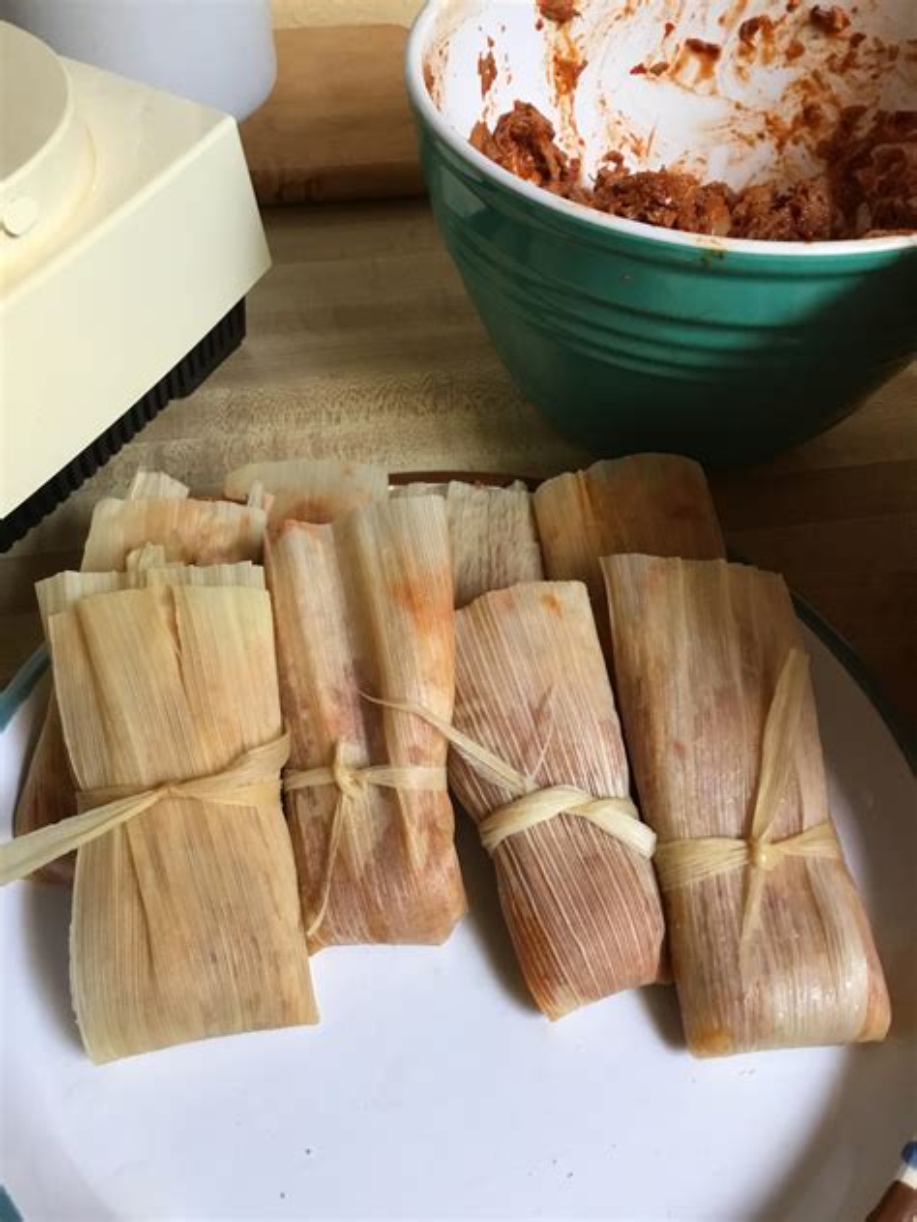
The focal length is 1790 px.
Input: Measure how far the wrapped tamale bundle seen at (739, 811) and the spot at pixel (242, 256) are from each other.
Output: 24.2 cm
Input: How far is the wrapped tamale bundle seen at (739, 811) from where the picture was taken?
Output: 46.5 cm
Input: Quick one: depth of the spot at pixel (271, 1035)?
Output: 45.5 cm
